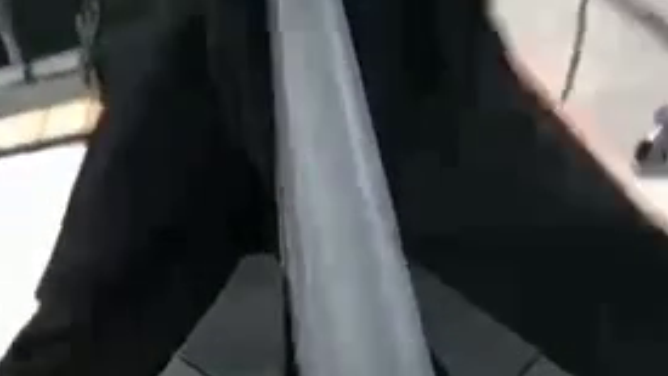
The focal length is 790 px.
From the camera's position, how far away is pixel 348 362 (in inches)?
3.00

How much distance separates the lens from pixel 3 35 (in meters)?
2.83

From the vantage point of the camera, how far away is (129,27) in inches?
27.66

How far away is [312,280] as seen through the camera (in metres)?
0.09

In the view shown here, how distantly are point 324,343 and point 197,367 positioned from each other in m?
0.01

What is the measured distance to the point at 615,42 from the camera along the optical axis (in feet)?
7.89

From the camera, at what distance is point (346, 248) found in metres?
0.09

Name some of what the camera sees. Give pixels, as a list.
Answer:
- thin dark hanger [324, 207]

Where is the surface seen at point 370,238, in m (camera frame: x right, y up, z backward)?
(0.004, -0.006, -0.090)

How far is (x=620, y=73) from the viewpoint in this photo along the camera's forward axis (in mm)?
2254

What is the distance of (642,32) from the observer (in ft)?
8.01

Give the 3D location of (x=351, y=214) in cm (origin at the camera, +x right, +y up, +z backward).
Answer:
(0.2, -0.3, -9.3)
